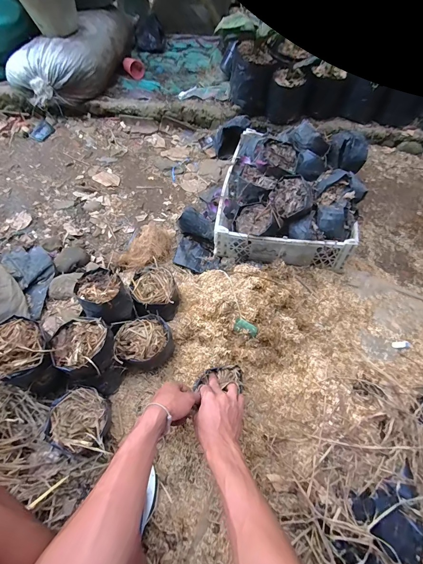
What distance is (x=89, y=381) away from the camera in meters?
0.594

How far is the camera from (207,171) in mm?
1129

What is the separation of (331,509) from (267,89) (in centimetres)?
136.7

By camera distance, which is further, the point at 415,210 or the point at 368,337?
the point at 415,210

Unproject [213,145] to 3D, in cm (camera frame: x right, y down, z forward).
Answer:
(0.9, -57.2, 119.1)

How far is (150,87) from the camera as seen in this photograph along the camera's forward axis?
135.2cm

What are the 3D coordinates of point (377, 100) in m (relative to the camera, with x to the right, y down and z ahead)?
(0.665, -0.728, 1.143)

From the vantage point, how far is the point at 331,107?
1223 millimetres

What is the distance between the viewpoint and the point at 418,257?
36.99 inches

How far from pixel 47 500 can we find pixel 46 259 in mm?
591

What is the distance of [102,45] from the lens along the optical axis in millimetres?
1244

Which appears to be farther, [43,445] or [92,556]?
[43,445]

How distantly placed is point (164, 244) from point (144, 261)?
77 mm

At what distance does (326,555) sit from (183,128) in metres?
1.446

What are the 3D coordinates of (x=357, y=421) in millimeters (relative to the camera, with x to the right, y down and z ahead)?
(293, 279, 570)

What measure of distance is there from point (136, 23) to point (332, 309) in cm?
174.9

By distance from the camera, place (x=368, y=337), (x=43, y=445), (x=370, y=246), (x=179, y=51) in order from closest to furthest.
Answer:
1. (x=43, y=445)
2. (x=368, y=337)
3. (x=370, y=246)
4. (x=179, y=51)

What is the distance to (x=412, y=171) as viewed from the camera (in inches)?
47.09

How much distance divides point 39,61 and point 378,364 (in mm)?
1614

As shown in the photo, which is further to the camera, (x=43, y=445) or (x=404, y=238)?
(x=404, y=238)

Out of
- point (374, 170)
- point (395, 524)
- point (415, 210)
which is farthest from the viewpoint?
point (374, 170)

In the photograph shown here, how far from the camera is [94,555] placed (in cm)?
29.6

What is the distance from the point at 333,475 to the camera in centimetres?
53.4
